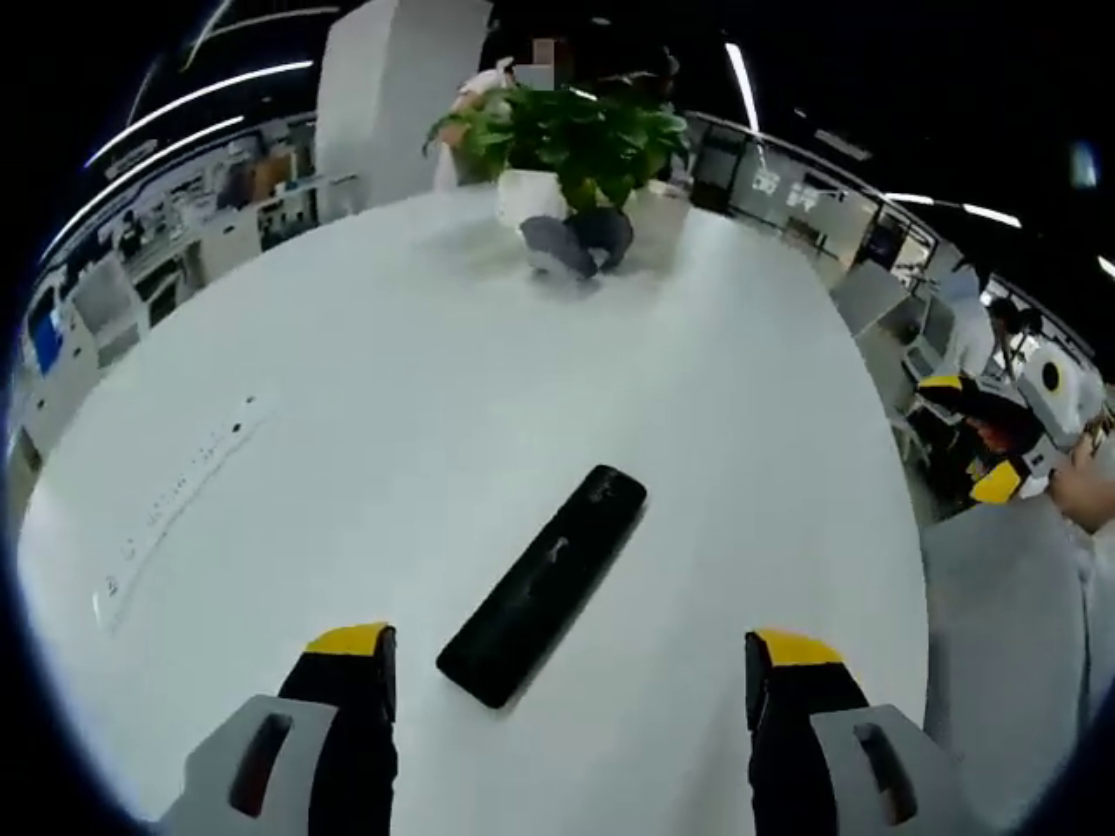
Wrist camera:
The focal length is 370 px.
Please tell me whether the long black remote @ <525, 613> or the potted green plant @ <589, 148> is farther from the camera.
the potted green plant
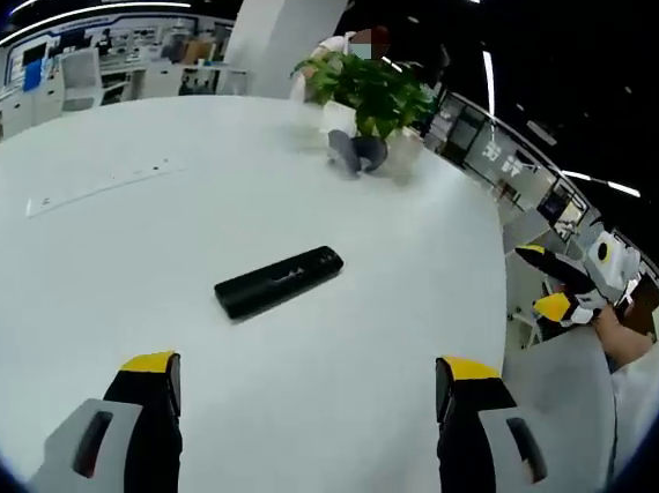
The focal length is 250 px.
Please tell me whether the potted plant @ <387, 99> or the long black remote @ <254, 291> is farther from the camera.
the potted plant
